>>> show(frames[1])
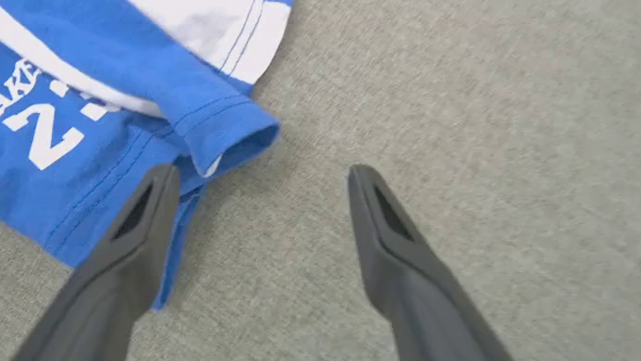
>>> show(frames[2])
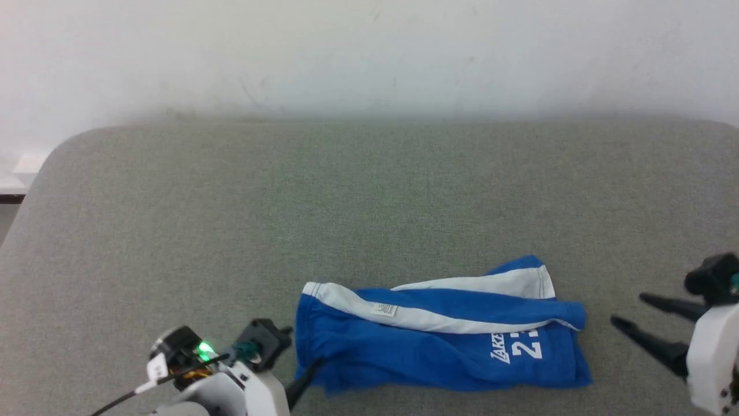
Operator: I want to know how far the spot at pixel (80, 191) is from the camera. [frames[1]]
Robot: 16.5 cm
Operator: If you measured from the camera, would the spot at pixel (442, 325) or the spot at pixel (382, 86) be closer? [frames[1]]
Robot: the spot at pixel (442, 325)
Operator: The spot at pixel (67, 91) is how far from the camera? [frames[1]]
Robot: 17.3 cm
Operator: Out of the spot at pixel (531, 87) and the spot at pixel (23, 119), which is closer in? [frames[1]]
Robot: the spot at pixel (23, 119)
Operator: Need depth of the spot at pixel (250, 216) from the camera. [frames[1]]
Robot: 20.0 cm
